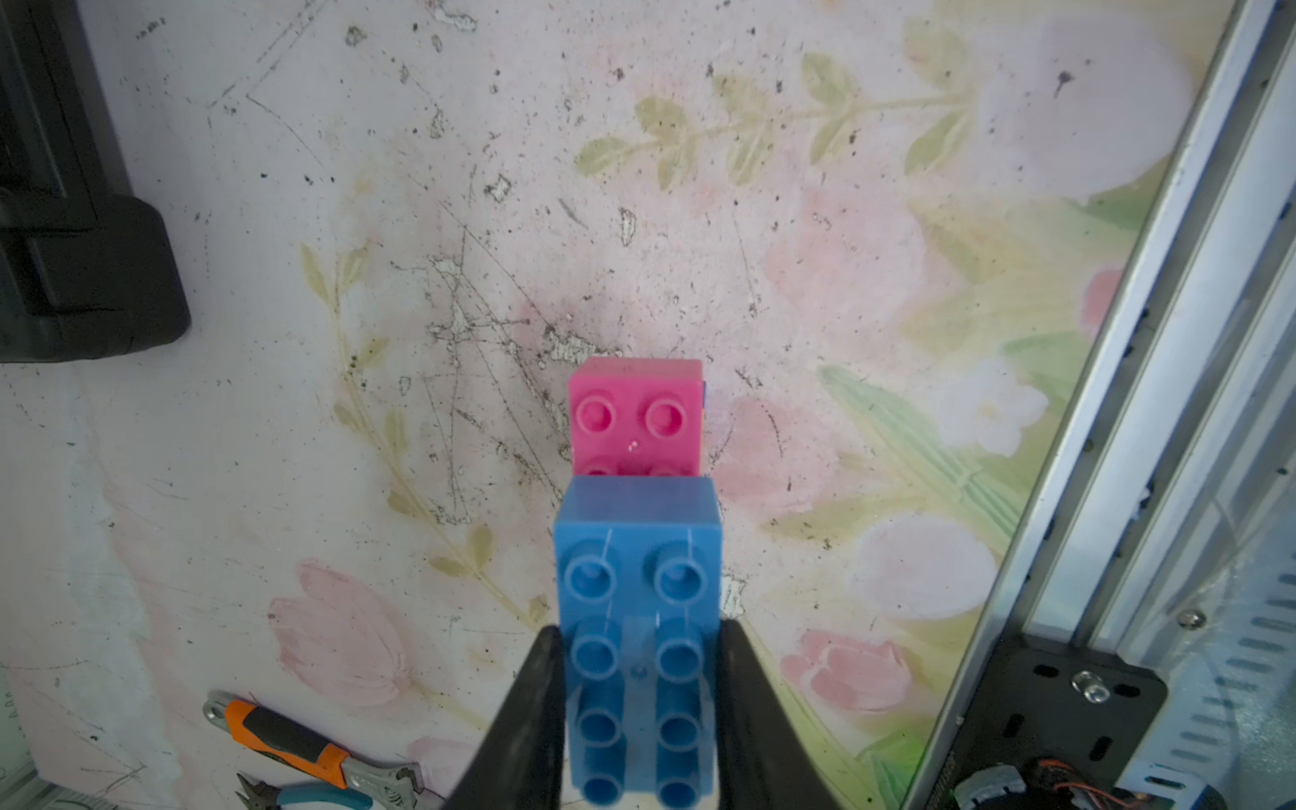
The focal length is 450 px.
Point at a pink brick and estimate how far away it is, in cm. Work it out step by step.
Location: (634, 414)
Edges: (569, 415), (702, 418)
Size in the image = √((702 − 569)² + (418 − 415)²) = 133 px
True size ≈ 3.0 cm
Distance from the camera = focal length × true size / size in the image = 450 × 3.0 / 133 = 10.2 cm
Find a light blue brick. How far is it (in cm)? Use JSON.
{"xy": [638, 520], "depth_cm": 8.4}
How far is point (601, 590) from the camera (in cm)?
8.3
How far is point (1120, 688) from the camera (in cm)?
21.8
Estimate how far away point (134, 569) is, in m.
0.326
